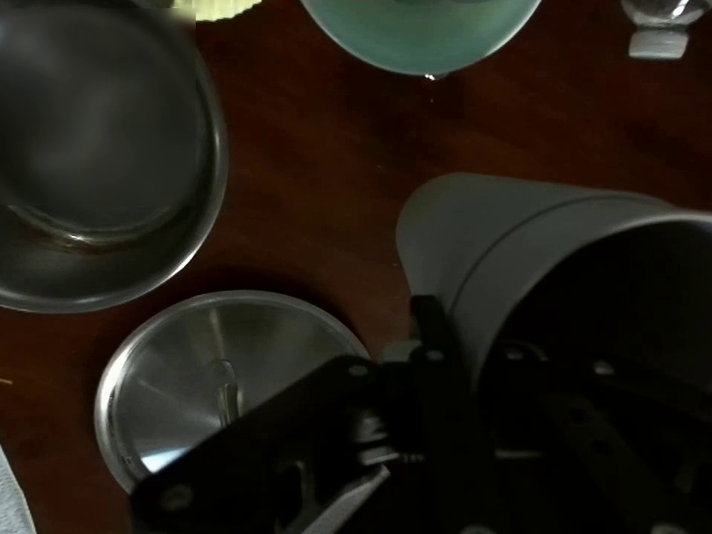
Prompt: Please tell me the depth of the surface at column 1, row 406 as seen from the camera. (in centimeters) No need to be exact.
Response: 35

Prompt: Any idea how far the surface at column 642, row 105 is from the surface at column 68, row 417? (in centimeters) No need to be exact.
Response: 43

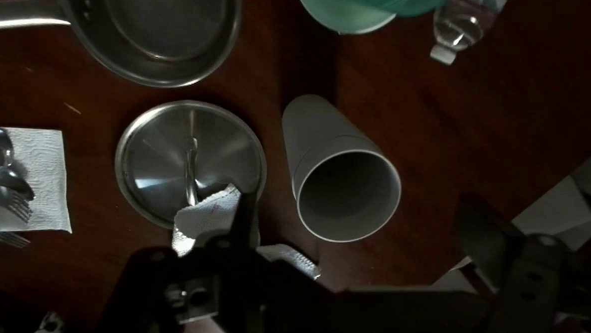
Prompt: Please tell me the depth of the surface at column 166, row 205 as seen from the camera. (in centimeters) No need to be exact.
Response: 51

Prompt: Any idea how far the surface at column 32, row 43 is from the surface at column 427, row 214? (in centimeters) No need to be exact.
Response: 58

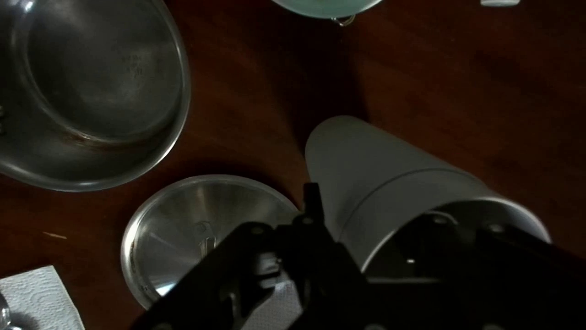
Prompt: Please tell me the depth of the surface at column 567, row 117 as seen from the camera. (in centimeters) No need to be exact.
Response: 36

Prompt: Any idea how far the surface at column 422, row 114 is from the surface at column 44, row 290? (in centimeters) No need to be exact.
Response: 42

